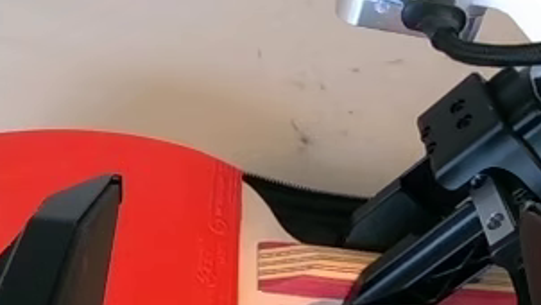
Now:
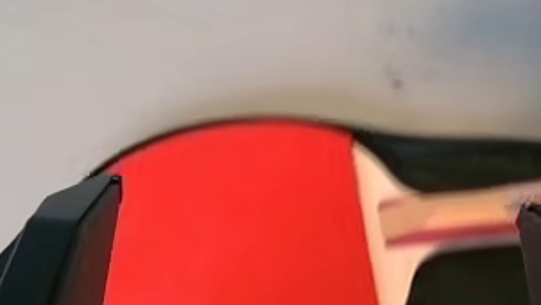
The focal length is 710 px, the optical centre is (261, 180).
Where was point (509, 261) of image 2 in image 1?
out of view
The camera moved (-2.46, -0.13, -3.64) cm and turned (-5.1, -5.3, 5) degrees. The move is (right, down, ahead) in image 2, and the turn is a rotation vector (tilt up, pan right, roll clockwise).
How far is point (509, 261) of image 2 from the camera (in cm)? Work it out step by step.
Same point in image 1: out of view, so can't triangulate
Depth by eye ≈ 28.9 cm
